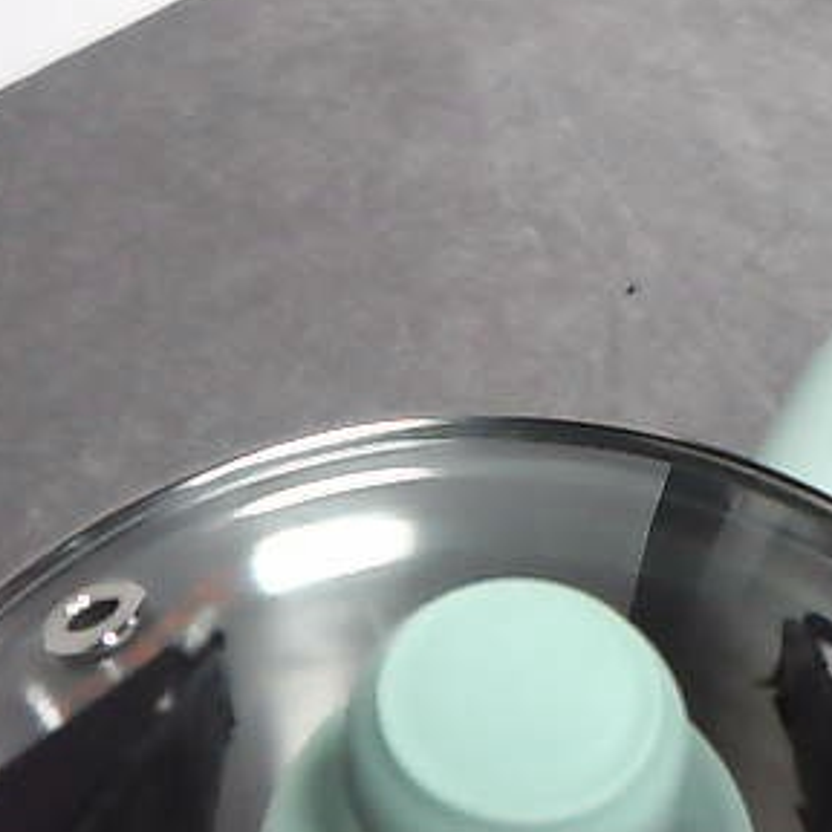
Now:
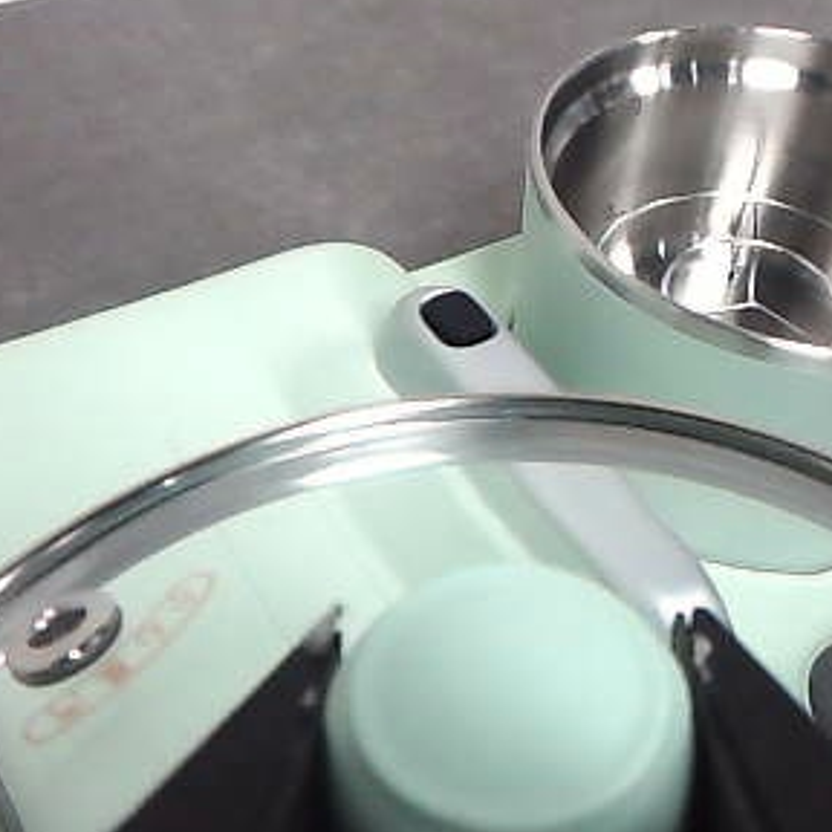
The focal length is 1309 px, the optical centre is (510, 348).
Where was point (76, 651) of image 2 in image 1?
moved
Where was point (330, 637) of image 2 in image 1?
on the gripper
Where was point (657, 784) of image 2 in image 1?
moved
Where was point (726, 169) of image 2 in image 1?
hidden
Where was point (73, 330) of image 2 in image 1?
out of view
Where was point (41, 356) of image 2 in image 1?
out of view
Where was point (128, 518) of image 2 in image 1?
moved
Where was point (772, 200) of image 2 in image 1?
hidden
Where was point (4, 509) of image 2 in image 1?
out of view
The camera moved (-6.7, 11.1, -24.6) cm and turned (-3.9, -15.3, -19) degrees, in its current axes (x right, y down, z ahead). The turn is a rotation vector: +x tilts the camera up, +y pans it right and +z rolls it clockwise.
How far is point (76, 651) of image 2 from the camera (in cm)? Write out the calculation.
In image 1: it moved, so can't triangulate
Depth ≈ 17.2 cm
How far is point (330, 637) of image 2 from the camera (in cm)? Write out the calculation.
In image 1: it moves with the camera, so can't triangulate
Depth ≈ 11.6 cm
